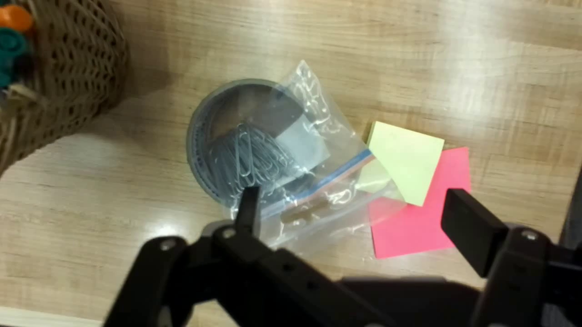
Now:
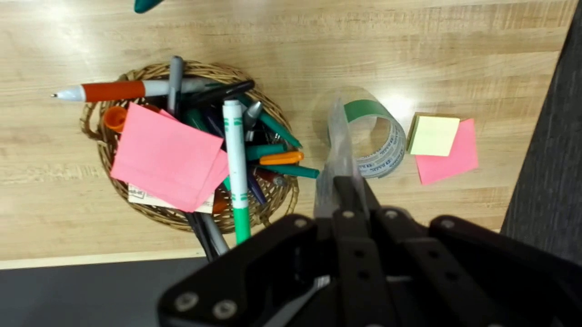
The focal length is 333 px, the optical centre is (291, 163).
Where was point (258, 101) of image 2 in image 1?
out of view
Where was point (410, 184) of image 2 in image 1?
[355, 252]
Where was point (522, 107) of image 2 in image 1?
[551, 146]
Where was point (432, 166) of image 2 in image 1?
[395, 224]
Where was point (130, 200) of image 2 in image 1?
out of view
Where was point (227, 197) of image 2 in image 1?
out of view
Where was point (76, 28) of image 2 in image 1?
out of view
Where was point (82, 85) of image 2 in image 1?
out of view
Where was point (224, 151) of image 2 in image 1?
out of view
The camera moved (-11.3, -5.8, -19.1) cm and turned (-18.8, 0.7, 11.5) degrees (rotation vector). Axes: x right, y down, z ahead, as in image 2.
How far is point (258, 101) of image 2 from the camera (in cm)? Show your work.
In image 1: out of view, so can't triangulate
Depth: about 26.4 cm
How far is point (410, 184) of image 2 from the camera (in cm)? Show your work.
In image 1: (355, 252)
Lens distortion: small
With the camera's turn undone = (355, 252) rotated by (18.8, -0.7, -11.5) degrees = (354, 128)
Shift in x = 354 - 410 = -56 px
Pixels from centre = 354 - 291 = 63 px
Depth = (focal length * move right - pixels from centre * move ahead) / shift = (333 * (-11.3) - 63 * (-19.1)) / (-56) = (-3762.9 - (-1203.3)) / (-56) = -2559.6 / (-56) = 45.7 cm
